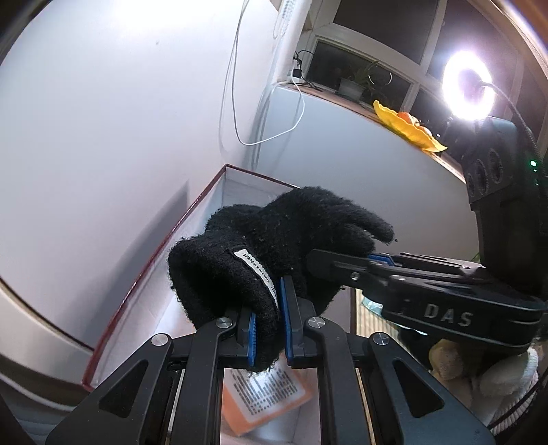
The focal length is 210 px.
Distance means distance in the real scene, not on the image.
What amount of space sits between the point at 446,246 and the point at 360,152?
606 millimetres

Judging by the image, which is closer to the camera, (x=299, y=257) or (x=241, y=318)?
(x=241, y=318)

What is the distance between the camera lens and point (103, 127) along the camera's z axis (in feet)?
0.31

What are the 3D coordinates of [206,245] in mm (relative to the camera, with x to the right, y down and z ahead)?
(-28, 8, 90)

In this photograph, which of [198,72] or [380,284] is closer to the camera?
[380,284]

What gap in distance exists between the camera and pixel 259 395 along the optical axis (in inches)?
5.56

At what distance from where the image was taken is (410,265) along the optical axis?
12.1 centimetres

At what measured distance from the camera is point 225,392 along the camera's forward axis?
13.8 centimetres

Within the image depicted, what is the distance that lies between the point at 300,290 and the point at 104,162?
0.518 ft

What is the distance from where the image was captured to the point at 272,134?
57.3cm

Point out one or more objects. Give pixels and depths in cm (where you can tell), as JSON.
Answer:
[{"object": "open red-edged white box", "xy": [143, 274], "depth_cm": 14.6}, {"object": "ring light", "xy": [469, 85]}, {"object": "black knit glove", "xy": [274, 245], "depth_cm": 11.9}, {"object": "orange packet", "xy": [264, 393], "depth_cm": 14.4}, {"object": "yellow cloth", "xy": [407, 127], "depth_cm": 45.2}]

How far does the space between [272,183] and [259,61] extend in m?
0.28

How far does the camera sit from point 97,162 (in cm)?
10.4

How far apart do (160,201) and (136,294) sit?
11.4 cm

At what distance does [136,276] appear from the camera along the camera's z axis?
0.662ft

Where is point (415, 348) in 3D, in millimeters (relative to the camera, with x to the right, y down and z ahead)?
(228, 188, 232)

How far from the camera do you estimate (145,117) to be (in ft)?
0.44

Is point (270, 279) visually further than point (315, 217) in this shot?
No
